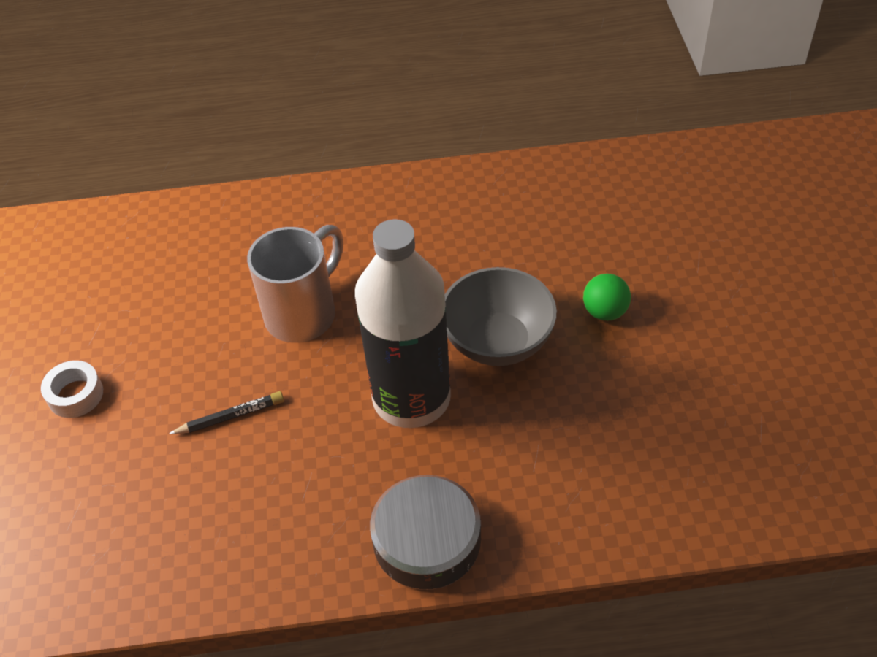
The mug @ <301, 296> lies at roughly 0.907 meters from the camera.
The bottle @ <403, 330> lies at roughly 0.786 meters from the camera.
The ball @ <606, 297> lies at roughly 0.923 meters from the camera.
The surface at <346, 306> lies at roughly 0.979 meters from the camera.
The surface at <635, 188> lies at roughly 1.060 meters from the camera.
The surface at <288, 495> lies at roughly 0.854 meters from the camera.
